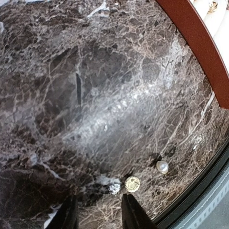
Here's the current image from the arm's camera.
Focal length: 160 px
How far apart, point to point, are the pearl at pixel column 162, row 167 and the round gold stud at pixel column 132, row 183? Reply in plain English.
About 2.6 cm.
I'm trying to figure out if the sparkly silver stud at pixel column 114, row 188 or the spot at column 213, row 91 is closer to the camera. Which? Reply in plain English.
The sparkly silver stud at pixel column 114, row 188, by the look of it.
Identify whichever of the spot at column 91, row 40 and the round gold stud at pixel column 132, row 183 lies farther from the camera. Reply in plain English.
The round gold stud at pixel column 132, row 183, by depth.
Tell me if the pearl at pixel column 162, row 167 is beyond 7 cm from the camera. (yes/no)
Yes.
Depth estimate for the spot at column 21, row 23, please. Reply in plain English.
Close to 6.6 cm.
